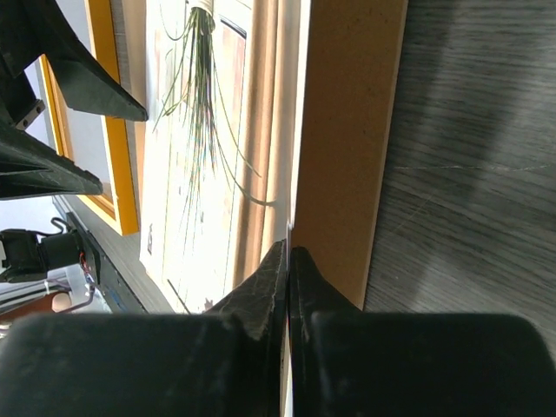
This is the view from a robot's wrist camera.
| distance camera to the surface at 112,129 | 16.3 inches |
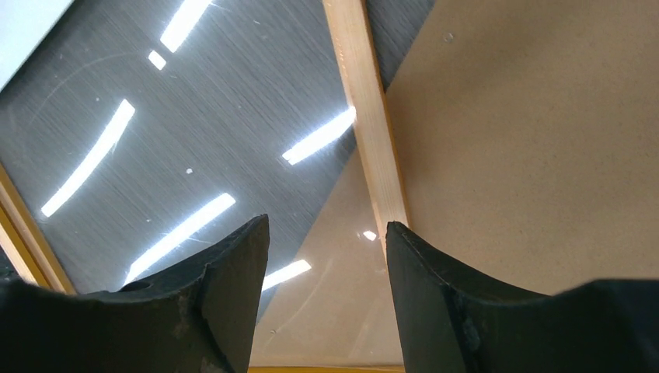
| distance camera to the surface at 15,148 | 10.5 inches |
